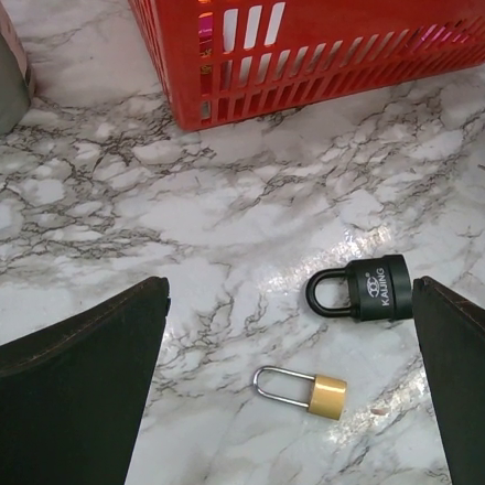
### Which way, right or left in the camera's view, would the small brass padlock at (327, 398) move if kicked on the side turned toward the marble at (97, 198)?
right

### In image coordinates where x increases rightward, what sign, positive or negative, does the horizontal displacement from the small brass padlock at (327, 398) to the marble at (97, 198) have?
negative

